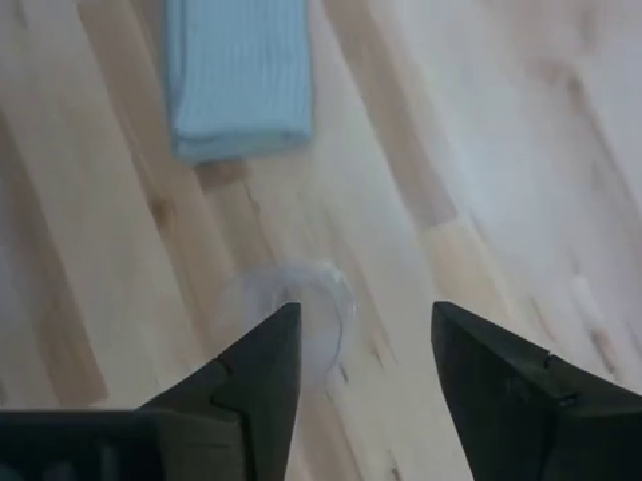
Distance of point <158, 274> relative to the cup at <324, 313>? Report lengths in centimeters. -> 13.0 centimetres
What's the camera depth reading for the cup at <324, 313>? Report lengths in centimeters. -> 30.6 centimetres
point <66, 234> further from lens than point <244, 345>
Write 1 for yes and 0 for no. -> 1
How far back from the lens is point <158, 274>? Report lengths in centimeters. -> 32.9 centimetres
i need the depth for point <601, 103>
Report lengths in centimeters. -> 27.2 centimetres
I'd like the distance from the camera to point <133, 381>. Report lengths in centimeters. -> 33.3 centimetres
point <377, 231> further than 10 centimetres from cam
Write 1 for yes and 0 for no. -> 1
